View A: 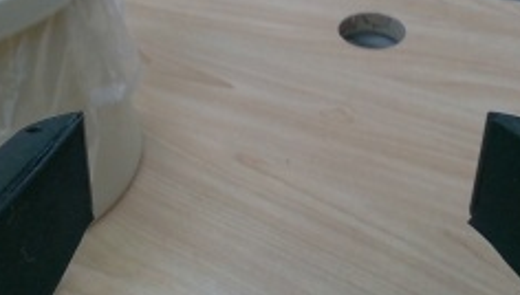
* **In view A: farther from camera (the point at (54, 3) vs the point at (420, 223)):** point at (420, 223)
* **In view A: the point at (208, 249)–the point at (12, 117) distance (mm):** 113
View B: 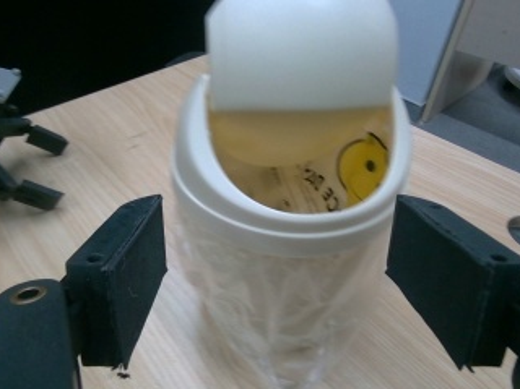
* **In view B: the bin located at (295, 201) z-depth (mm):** 305
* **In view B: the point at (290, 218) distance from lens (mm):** 157
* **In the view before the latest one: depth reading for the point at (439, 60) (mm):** 333
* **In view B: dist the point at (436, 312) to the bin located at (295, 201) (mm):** 225
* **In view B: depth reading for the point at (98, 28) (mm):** 961
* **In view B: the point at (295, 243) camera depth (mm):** 161
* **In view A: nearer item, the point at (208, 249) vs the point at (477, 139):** point at (208, 249)
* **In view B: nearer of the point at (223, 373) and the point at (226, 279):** point at (226, 279)
